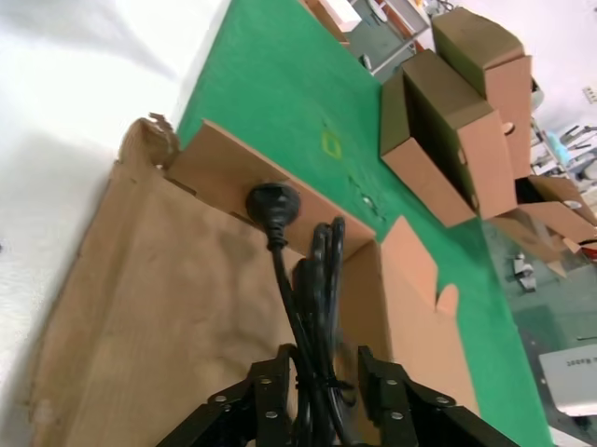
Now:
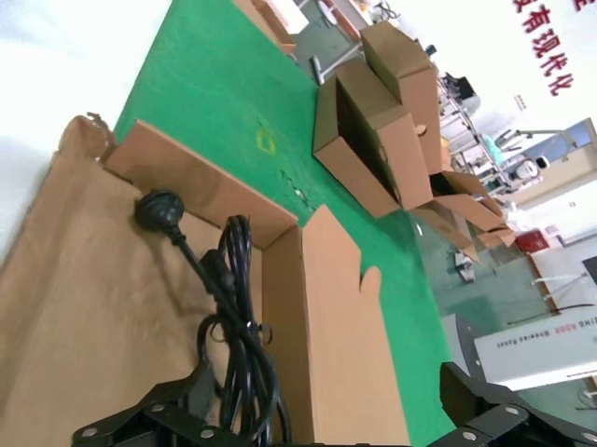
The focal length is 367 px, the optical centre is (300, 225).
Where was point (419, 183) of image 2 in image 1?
[502, 190]
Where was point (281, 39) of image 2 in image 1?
[336, 37]
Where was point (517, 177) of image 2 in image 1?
[585, 177]
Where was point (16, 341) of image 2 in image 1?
[69, 391]
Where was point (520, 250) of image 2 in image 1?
[587, 256]
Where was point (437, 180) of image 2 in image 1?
[523, 185]
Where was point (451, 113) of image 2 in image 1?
hidden
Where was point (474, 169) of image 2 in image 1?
[535, 169]
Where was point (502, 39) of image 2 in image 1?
[571, 27]
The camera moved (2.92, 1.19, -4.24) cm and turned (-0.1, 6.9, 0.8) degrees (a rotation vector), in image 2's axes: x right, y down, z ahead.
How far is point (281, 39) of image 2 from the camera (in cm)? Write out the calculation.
In image 1: (336, 37)
Lens distortion: small
Corrected for the turn = (336, 37) rotated by (0.1, -6.9, -0.8) degrees = (289, 37)
Parallax in x = 289 - 281 = 8 px, too small to triangulate
Estimated depth ≈ 173.7 cm
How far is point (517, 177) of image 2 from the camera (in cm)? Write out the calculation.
In image 1: (585, 177)
Lens distortion: small
Corrected for the turn = (585, 177) rotated by (0.1, -6.9, -0.8) degrees = (519, 177)
Parallax in x = 519 - 517 = 2 px, too small to triangulate
Estimated depth ≈ 542.2 cm
